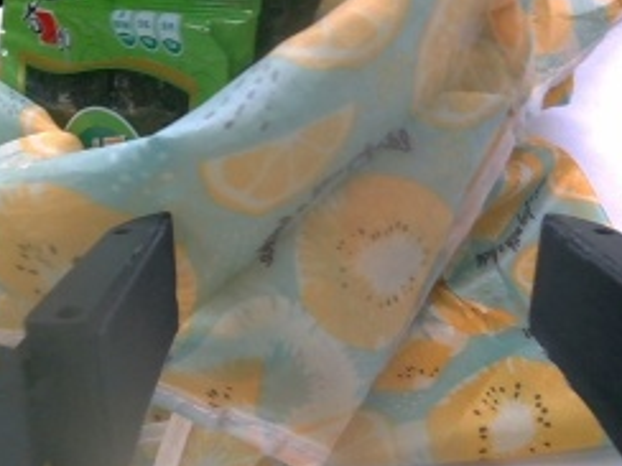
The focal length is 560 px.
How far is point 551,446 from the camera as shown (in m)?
0.16

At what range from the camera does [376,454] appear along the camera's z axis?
0.17 m

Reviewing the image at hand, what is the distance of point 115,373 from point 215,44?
128 mm

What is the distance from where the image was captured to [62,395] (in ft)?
0.22

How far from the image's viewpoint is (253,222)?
11.5 centimetres

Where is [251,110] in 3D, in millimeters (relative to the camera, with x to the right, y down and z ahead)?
(-11, -23, 101)

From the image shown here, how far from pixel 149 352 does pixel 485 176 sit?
0.12 meters

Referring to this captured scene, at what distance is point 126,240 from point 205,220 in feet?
0.07

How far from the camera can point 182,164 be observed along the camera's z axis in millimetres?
99

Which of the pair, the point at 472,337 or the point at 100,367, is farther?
the point at 472,337

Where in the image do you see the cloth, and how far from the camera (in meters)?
(365, 240), 0.154 meters

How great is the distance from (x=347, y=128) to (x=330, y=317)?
5.7 cm

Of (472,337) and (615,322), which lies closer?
(615,322)

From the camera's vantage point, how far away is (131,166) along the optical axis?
98mm

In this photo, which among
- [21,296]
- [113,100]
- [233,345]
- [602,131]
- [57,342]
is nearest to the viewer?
[57,342]

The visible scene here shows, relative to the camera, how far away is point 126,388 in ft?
0.24

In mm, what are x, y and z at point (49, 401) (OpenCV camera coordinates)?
(-32, 20, 67)

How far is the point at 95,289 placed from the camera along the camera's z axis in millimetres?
73
